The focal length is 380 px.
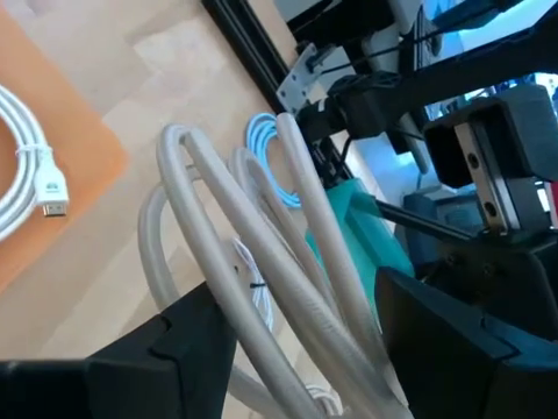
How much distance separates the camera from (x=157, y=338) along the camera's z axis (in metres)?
0.064

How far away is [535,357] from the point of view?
2.31 inches

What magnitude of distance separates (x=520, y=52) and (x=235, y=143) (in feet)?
1.096

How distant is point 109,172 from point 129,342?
32.0 cm

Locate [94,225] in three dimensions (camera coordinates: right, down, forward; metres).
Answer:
(-0.164, 0.014, 0.329)

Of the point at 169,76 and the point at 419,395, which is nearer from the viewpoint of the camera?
the point at 419,395

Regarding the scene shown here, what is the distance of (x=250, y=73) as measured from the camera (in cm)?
55.3

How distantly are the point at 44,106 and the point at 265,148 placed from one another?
279 millimetres

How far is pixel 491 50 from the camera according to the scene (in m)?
0.414

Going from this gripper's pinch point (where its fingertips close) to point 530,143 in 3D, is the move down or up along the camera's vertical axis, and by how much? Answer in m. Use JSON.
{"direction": "up", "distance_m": 0.041}

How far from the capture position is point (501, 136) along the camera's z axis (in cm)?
13.1

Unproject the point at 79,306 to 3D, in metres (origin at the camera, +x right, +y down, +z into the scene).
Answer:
(-0.165, 0.080, 0.304)

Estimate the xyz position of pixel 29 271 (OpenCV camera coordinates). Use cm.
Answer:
(-19.2, 4.8, 28.2)

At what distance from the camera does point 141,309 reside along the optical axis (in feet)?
1.138

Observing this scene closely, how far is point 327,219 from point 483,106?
7.0 cm

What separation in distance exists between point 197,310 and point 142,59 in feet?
1.309

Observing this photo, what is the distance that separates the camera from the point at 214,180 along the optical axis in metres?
0.100

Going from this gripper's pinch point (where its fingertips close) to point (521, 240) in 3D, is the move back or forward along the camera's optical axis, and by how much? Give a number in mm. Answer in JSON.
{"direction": "forward", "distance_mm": 27}

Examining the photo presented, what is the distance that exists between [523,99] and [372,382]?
0.100 m

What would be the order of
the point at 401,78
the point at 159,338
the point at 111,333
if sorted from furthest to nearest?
the point at 401,78 > the point at 111,333 > the point at 159,338

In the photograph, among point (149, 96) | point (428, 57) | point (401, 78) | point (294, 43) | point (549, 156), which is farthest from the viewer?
point (428, 57)

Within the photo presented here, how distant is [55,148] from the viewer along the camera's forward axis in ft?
1.030

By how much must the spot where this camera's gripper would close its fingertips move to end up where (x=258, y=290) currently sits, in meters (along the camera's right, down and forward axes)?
(-0.033, 0.077, 0.344)

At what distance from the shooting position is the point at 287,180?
0.570m

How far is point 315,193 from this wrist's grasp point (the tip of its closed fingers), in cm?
2.5

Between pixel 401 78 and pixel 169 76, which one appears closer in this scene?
pixel 169 76

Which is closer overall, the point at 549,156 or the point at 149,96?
the point at 549,156
